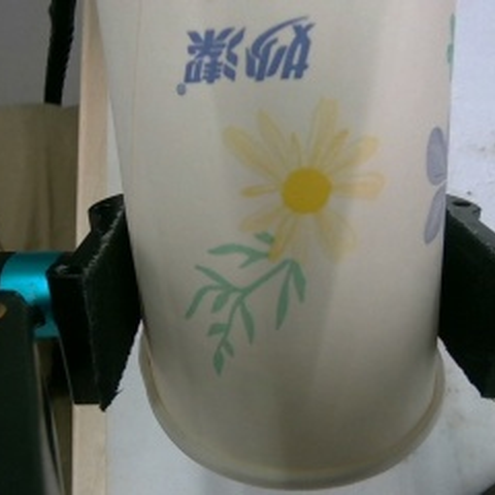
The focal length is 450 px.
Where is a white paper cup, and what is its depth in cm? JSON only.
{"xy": [281, 97], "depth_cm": 6.6}
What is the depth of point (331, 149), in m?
0.07
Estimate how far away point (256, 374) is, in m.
0.08
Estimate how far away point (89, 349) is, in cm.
7.9
